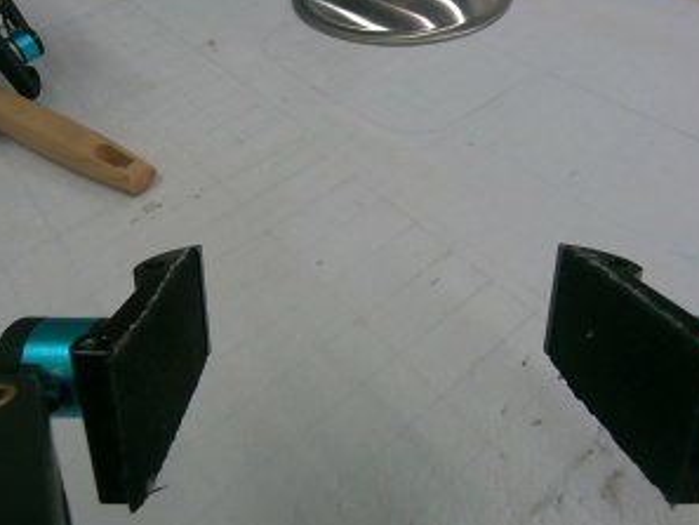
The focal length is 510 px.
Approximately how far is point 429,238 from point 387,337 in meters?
0.049

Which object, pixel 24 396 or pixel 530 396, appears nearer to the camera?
pixel 24 396

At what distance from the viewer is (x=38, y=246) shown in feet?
0.695

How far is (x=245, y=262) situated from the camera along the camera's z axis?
0.665ft

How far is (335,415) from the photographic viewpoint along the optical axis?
0.162m

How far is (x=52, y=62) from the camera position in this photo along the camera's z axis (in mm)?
311

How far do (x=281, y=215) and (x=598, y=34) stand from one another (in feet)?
0.739

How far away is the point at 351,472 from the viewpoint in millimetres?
151

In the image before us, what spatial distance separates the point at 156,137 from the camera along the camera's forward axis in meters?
0.257

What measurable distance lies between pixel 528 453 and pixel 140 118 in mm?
241

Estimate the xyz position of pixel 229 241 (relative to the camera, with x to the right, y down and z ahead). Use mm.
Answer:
(-50, -9, 210)

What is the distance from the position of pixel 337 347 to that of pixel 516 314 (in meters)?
0.064

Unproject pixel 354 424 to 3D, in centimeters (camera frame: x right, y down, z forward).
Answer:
(0.1, 5.1, 16.0)

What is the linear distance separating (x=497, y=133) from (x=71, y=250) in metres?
0.201

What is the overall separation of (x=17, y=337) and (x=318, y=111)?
21.3 centimetres

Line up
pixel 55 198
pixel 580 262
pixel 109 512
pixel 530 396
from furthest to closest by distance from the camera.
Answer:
pixel 55 198 → pixel 530 396 → pixel 109 512 → pixel 580 262

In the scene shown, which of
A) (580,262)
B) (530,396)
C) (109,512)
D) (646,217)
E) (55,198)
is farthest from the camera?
(55,198)

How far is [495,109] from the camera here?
26.1cm

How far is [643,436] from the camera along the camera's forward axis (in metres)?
0.082

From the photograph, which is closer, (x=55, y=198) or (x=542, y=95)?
(x=55, y=198)

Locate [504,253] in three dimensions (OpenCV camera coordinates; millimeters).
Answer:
(60, -4, 201)

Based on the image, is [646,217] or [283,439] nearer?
[283,439]

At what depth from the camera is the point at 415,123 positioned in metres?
0.256
